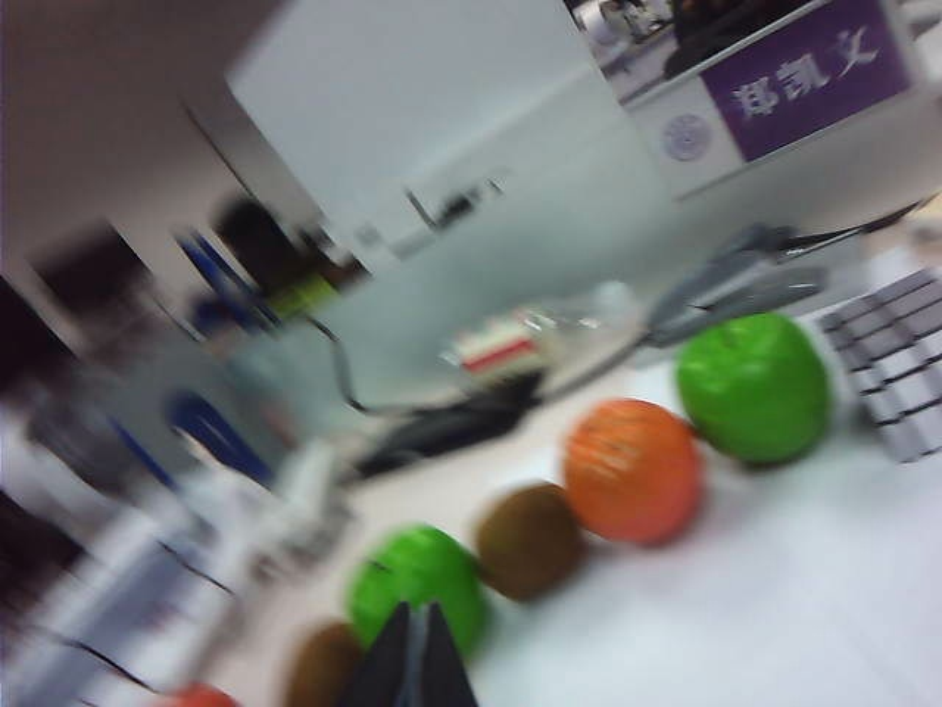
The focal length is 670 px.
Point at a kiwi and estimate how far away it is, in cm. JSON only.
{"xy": [532, 544], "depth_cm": 38.2}
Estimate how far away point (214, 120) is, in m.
5.111
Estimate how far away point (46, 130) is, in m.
4.236
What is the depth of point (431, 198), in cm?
86.4
